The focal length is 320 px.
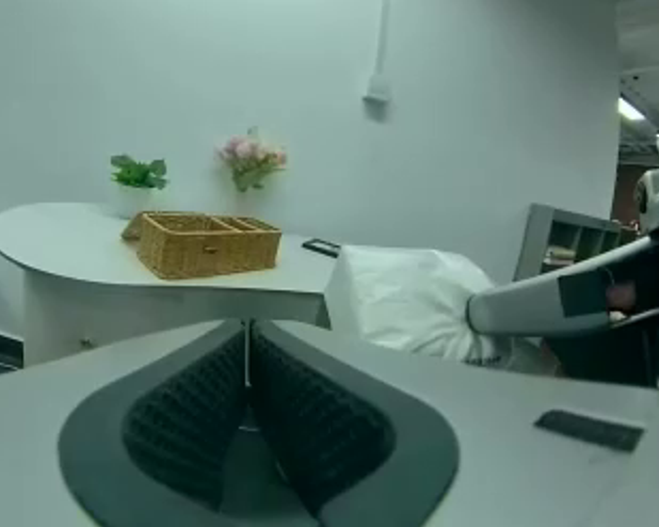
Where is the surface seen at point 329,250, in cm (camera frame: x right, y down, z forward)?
(0.1, -4.0, 107.0)

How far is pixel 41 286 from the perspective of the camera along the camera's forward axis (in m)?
0.489

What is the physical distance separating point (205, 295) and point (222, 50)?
899 millimetres

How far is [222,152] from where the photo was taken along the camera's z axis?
93.7 centimetres

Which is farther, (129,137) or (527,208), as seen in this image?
(527,208)

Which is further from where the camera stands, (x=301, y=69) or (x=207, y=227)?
(x=301, y=69)

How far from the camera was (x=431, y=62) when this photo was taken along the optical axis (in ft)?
4.142

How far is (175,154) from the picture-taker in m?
1.000

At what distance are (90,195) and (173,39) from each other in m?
0.662

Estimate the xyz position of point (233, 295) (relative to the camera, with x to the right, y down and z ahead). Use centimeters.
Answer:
(-18.8, 6.9, 64.0)

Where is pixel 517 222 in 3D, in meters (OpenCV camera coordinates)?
(1.021, -0.172, 1.720)

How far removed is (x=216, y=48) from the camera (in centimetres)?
92.6

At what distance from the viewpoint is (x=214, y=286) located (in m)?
0.610

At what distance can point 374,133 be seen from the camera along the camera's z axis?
1.255 m

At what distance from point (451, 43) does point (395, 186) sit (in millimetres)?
735

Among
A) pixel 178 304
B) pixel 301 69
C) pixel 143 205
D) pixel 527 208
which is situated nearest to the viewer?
pixel 178 304

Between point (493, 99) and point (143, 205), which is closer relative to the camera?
point (143, 205)

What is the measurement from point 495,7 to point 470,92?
1.787ft

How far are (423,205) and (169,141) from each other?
3.596ft

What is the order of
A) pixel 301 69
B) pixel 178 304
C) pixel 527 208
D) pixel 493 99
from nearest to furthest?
pixel 178 304, pixel 301 69, pixel 493 99, pixel 527 208

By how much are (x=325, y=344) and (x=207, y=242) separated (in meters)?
0.565

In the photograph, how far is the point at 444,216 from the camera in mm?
1506

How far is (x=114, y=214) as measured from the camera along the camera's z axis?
2.721ft
